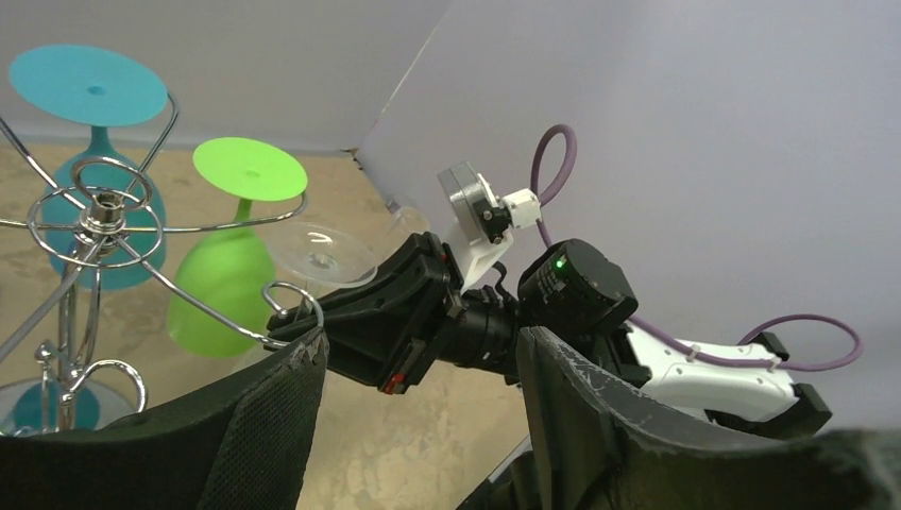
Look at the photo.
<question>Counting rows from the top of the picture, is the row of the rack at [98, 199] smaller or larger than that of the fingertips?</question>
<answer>Smaller</answer>
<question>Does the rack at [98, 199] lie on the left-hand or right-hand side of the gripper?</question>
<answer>Left</answer>
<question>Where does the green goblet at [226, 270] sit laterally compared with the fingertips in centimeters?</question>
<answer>Left by 16.7 centimeters</answer>
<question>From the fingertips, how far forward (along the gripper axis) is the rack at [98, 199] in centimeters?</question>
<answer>9.8 centimeters</answer>
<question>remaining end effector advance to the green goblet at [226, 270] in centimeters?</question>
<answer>14.5 centimeters</answer>
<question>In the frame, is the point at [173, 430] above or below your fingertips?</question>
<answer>Below</answer>
